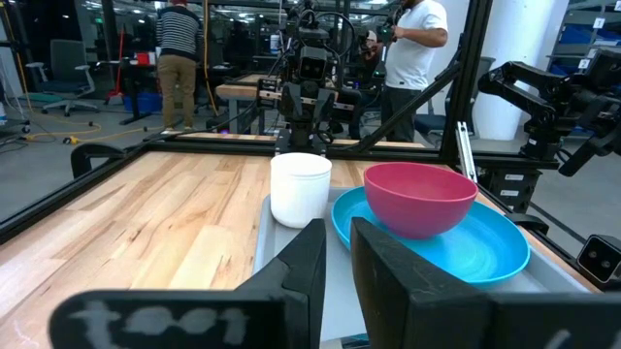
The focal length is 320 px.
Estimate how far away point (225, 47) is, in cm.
373.5
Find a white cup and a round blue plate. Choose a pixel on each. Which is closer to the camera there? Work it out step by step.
White cup: pixel (301, 169), depth ≈ 45.6 cm
Round blue plate: pixel (481, 251), depth ≈ 41.1 cm
Comparison: 41.1 < 45.6
Closer: round blue plate
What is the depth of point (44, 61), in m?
3.971
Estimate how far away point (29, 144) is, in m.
3.258
